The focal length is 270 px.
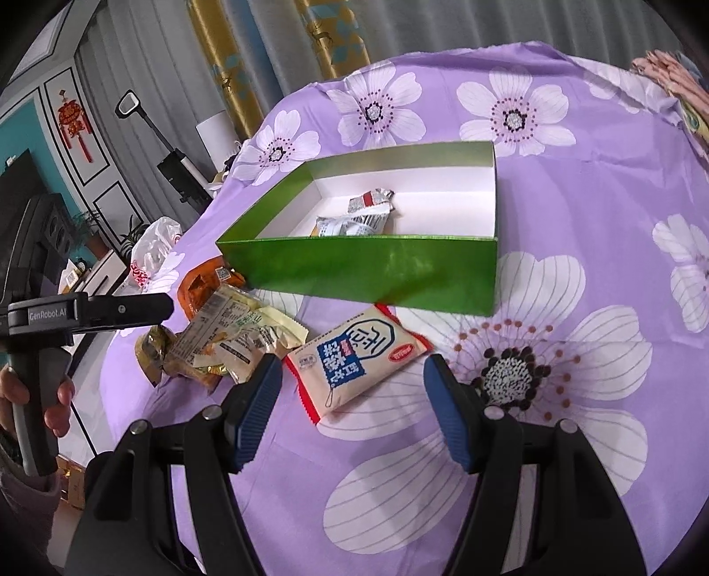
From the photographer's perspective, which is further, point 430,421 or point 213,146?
point 213,146

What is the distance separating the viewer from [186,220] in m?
1.729

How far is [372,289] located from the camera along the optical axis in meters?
0.215

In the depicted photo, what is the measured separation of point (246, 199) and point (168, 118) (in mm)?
1348

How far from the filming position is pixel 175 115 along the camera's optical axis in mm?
1078

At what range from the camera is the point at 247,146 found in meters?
0.645

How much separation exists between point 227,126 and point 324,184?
3.212 feet

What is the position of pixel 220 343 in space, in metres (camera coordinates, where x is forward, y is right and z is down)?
(0.190, -0.106, 0.042)

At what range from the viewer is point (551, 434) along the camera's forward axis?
0.199ft

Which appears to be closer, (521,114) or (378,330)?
(378,330)

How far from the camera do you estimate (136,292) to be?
738 mm

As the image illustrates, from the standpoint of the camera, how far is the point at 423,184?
0.330 m

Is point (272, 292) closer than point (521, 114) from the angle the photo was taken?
Yes

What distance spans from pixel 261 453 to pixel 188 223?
81.89 inches

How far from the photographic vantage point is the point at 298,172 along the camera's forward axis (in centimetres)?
36.4

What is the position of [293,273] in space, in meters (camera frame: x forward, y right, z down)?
(0.244, -0.057, -0.015)

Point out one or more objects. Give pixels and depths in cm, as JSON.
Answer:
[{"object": "green box", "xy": [367, 270], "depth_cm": 20.1}, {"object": "white plastic bag", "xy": [150, 252], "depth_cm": 69.5}]

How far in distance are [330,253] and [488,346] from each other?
13.2 centimetres
